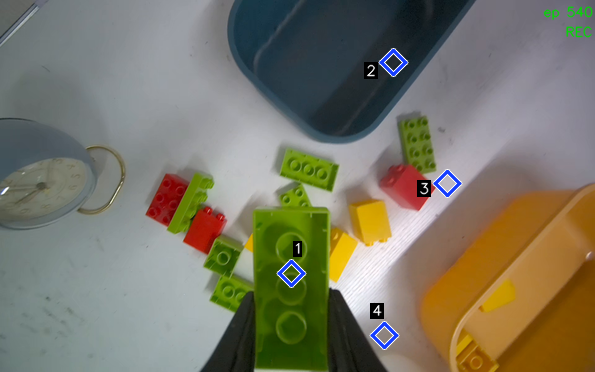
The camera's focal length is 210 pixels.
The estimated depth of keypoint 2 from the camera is 251 millimetres.
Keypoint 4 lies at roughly 255 millimetres from the camera.
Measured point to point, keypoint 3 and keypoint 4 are 192 millimetres apart.
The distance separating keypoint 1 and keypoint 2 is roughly 266 millimetres.
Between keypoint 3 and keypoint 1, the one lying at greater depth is keypoint 3.
